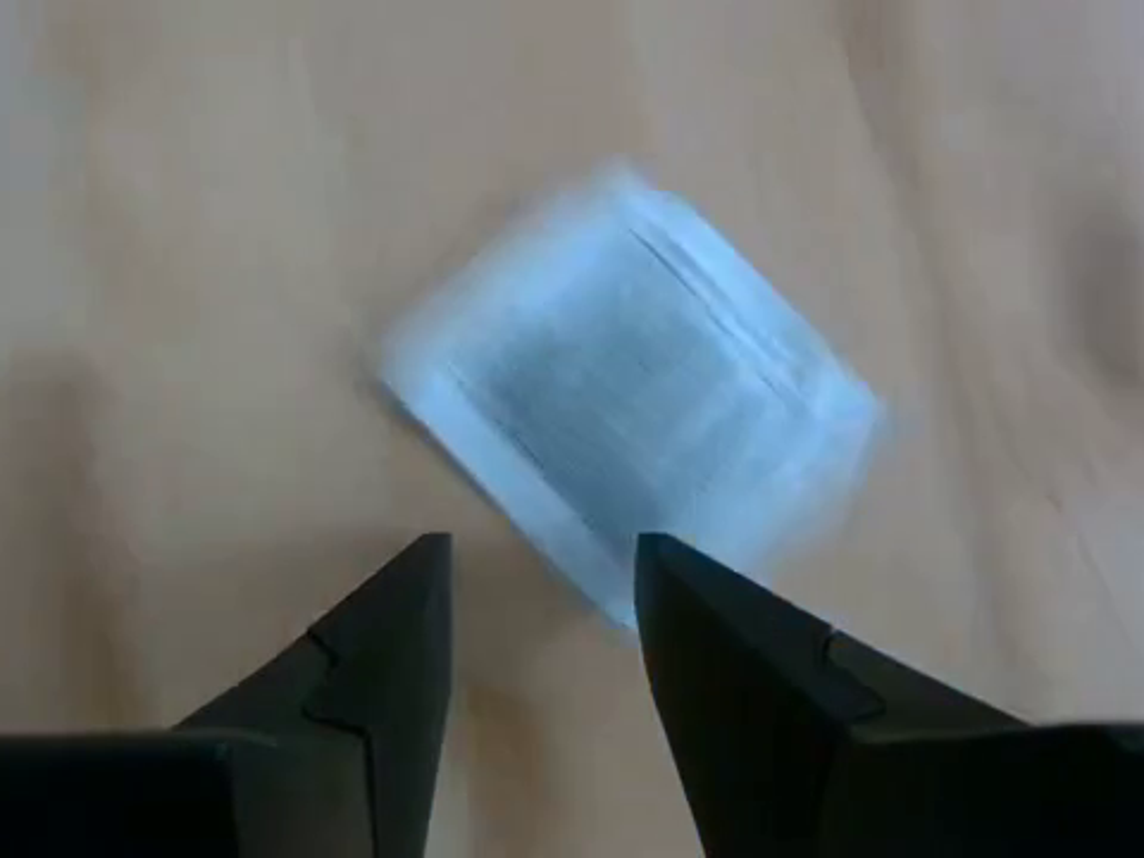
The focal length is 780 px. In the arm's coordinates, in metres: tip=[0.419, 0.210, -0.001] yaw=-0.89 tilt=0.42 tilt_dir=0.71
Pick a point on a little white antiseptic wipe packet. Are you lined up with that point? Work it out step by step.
Little white antiseptic wipe packet: at (606, 368)
Spot straight below the gripper: (553, 561)
Gap right in the picture ≈ 0.008 m
Gap up in the picture ≈ 0.028 m
Picture right, in the arm's axes = (cos(yaw), sin(yaw)) = (cos(-0.89), sin(-0.89)) = (0.629, -0.777)
Picture up, in the arm's axes = (-sin(yaw), cos(yaw)) = (0.777, 0.629)
Move = gap right × picture right + gap up × picture up = 0.008 × (0.629, -0.777) + 0.028 × (0.777, 0.629) = (0.027, 0.011) m
Target = tip + move = (0.419, 0.210) + (0.027, 0.011) = (0.446, 0.221) m
Distance to move = √(0.027² + 0.011²) = 0.029 m
Lined up (within 0.02 m)? 0.029 ≥ 0.02, so no
